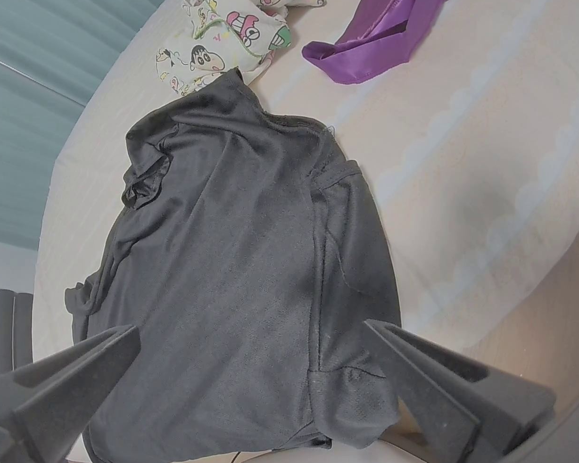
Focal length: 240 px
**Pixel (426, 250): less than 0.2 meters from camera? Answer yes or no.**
Yes.

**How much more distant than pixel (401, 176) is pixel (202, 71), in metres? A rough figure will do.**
0.10 meters.

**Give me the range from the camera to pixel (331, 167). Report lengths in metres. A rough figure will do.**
0.18 meters.

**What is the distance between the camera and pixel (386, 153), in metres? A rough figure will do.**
0.17 meters.

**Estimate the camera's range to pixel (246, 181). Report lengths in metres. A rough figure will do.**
0.23 meters.

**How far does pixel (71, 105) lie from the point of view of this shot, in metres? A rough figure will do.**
1.04 meters.

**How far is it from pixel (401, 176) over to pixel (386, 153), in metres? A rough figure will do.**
0.02 meters.

